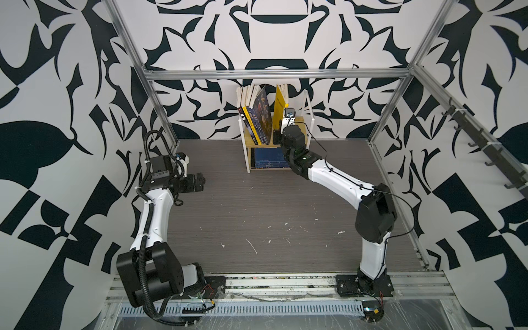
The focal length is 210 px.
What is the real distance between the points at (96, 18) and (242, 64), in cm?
54.0
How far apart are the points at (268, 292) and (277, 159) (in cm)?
56.1
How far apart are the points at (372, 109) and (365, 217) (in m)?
0.838
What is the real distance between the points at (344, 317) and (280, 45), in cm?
104.8
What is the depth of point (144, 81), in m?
0.965
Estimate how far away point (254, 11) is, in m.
0.784
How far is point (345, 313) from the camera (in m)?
0.706
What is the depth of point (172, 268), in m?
0.426
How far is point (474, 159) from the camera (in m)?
0.674
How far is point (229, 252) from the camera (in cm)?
86.2
